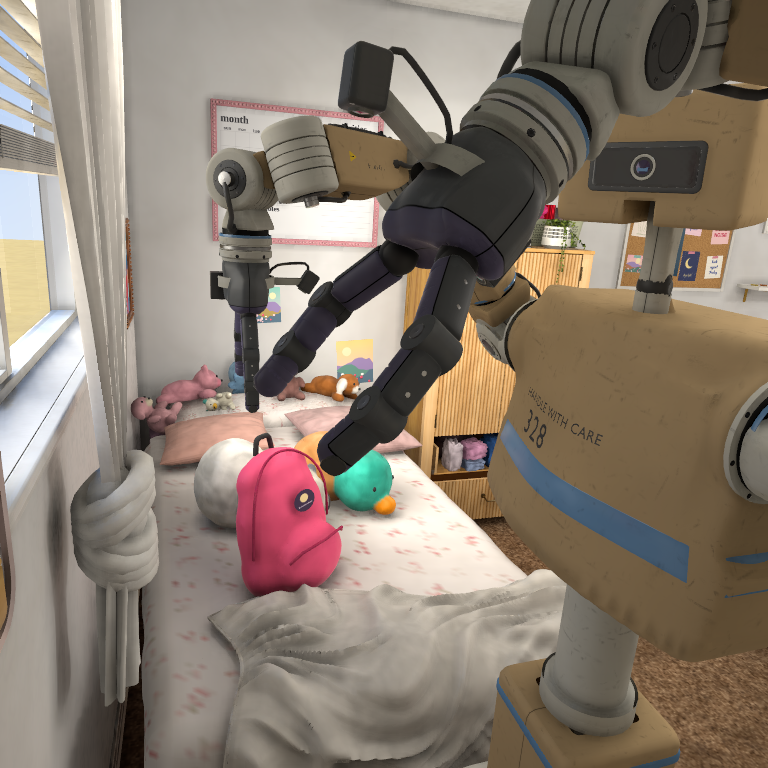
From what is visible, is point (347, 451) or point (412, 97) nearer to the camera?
point (347, 451)

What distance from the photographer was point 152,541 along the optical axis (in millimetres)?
1134

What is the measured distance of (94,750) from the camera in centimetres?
143.1

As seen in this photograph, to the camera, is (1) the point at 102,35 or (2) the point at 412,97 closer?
(1) the point at 102,35

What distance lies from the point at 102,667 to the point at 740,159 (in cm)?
124.3

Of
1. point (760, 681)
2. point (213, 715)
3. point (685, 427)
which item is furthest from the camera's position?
point (760, 681)

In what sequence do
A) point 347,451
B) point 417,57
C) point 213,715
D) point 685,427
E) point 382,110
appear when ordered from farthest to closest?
point 417,57 > point 213,715 > point 685,427 > point 382,110 > point 347,451

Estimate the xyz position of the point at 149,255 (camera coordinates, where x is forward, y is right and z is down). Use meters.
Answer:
(2.711, -1.035, -0.567)

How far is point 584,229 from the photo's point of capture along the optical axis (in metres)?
3.31

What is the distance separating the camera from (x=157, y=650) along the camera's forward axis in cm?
133.3

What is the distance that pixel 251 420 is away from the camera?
2389mm

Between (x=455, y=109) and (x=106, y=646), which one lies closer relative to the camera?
(x=106, y=646)

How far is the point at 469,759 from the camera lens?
4.278 ft

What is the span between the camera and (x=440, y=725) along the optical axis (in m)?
1.25

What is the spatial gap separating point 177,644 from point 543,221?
7.746ft

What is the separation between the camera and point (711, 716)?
206.2 cm

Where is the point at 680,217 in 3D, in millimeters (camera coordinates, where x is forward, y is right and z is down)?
(580, 280, -157)

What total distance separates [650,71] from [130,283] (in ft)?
8.15

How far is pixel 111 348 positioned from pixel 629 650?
2.954 ft

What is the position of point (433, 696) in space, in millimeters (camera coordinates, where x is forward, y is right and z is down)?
(1253, 101, 638)

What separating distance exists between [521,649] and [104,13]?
1459mm

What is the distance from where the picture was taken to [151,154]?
8.533 ft

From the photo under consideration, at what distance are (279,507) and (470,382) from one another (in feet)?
5.21
